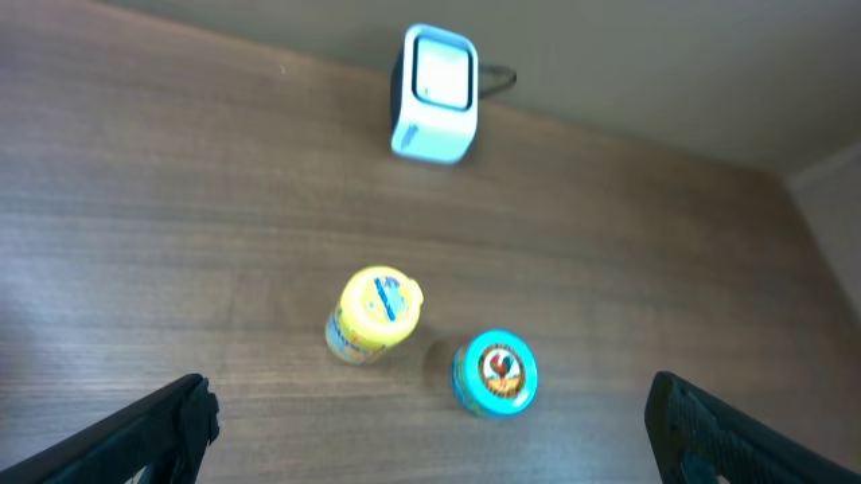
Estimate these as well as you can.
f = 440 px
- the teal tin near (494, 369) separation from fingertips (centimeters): 30.2
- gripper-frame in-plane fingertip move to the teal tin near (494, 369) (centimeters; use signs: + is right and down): 5.5, 19.5
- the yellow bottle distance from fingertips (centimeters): 21.0
